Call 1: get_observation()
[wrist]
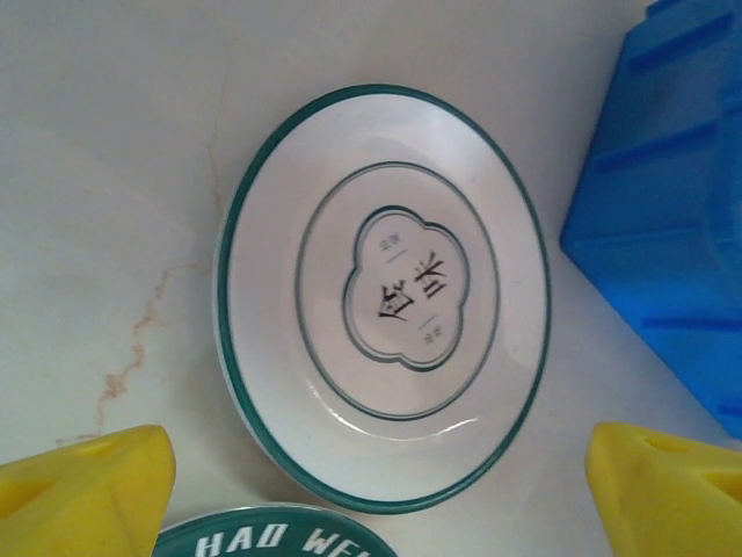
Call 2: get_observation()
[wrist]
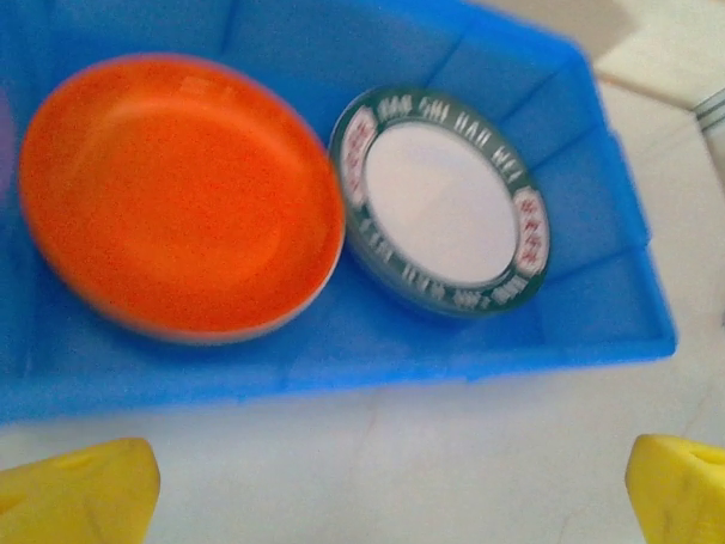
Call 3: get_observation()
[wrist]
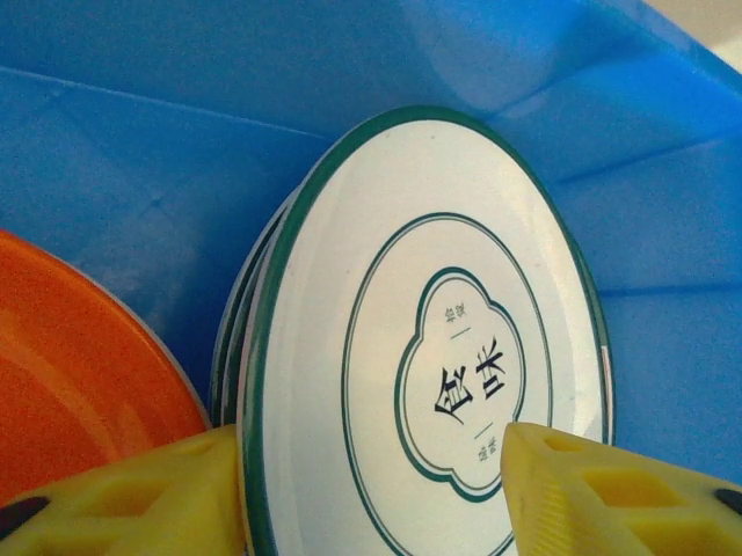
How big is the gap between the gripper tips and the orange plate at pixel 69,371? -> 2.5 in
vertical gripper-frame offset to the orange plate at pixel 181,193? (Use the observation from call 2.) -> Up: 0.4 in
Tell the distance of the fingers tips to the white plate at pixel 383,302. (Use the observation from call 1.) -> 4.3 in
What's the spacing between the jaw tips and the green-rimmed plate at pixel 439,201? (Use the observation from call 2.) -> 10.7 in
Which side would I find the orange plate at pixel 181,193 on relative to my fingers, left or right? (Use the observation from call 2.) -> Left
